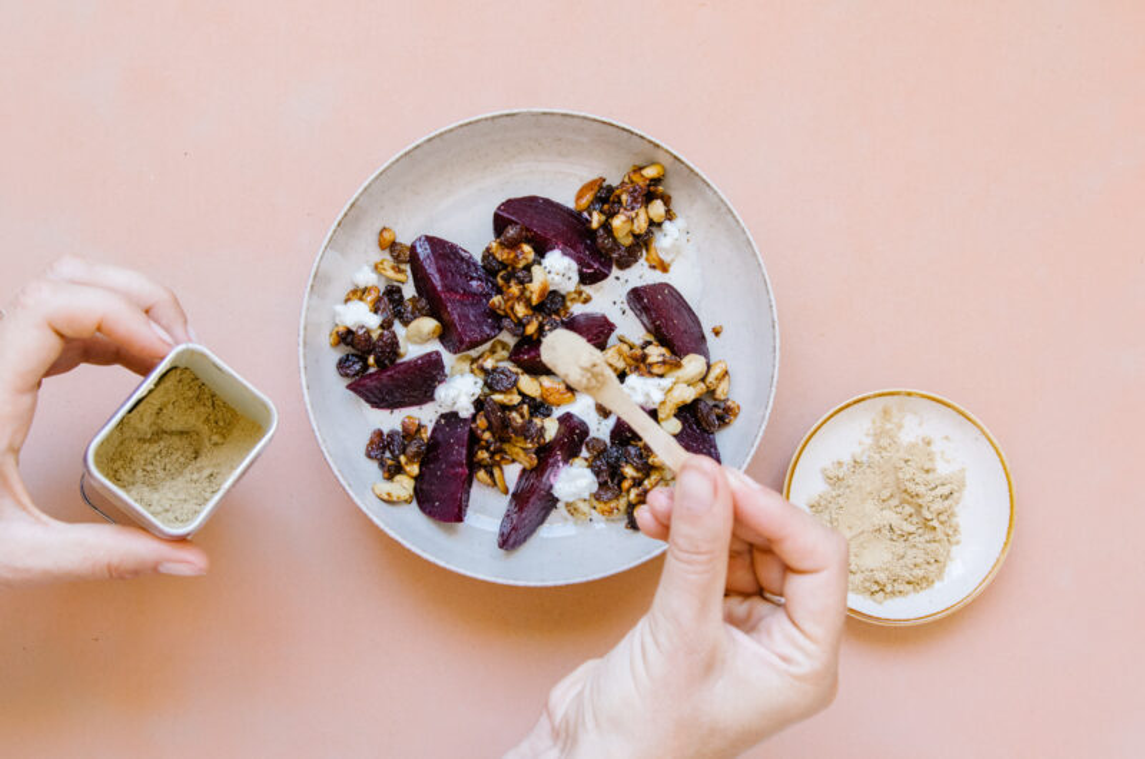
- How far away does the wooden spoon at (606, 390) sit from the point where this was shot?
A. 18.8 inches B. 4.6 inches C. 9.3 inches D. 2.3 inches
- A. 18.8 inches
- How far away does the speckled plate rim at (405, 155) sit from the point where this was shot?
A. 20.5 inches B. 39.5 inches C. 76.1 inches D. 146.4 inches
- A. 20.5 inches
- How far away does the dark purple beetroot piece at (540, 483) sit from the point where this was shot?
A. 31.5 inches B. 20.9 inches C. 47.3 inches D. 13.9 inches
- B. 20.9 inches
